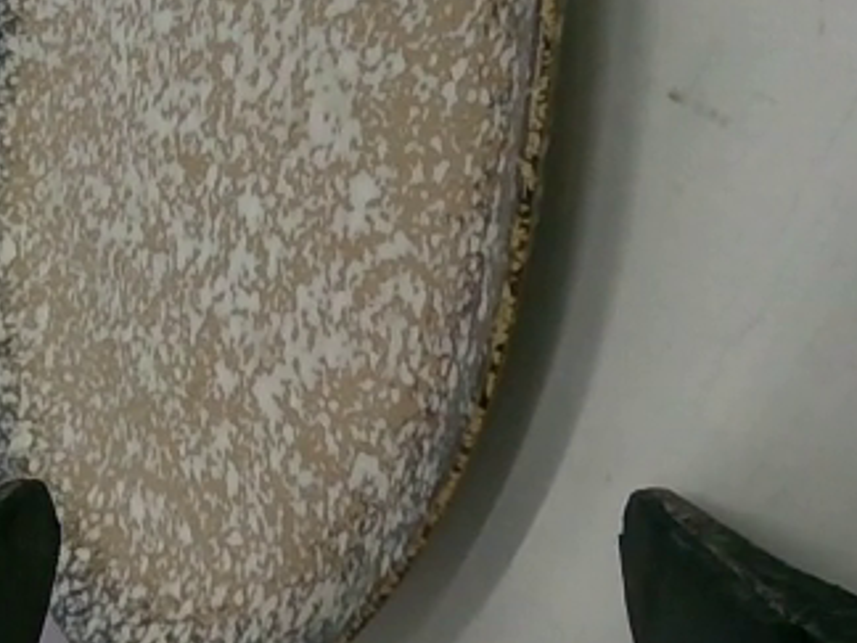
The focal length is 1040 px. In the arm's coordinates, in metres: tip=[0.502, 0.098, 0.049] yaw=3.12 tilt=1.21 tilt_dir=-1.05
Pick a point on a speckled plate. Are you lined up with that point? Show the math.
Speckled plate: at (271, 27)
Spot straight below the gripper: (435, 508)
Offset right in the picture ≈ -0.071 m
Offset up in the picture ≈ 0.101 m
Picture right, in the arm's axes = (cos(yaw), sin(yaw)) = (cos(3.12), sin(3.12)) = (-1.000, 0.022)
Picture up, in the arm's axes = (-sin(yaw), cos(yaw)) = (-0.022, -1.000)
Move = offset right × picture right + offset up × picture up = -0.071 × (-1.000, 0.022) + 0.101 × (-0.022, -1.000) = (0.069, -0.103) m
Target = tip + move = (0.502, 0.098) + (0.069, -0.103) = (0.571, -0.005) m
Distance to move = √(0.069² + (-0.103)²) = 0.124 m
Lined up (within 0.02 m)? 0.124 ≥ 0.02, so no
